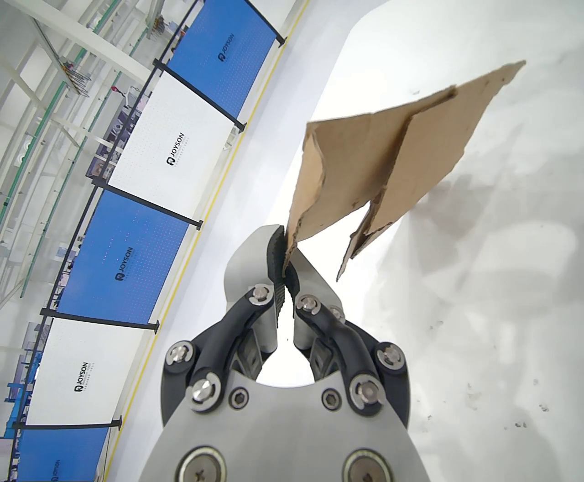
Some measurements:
How far is the spot at column 80, row 182 from me, looking through this camera?
Answer:
around 4.16 meters
Which sits further from the lens, the spot at column 163, row 248 or the spot at column 88, row 231?
Answer:
the spot at column 163, row 248
From the camera, how far is the spot at column 257, row 144?
Answer:
around 2.29 meters
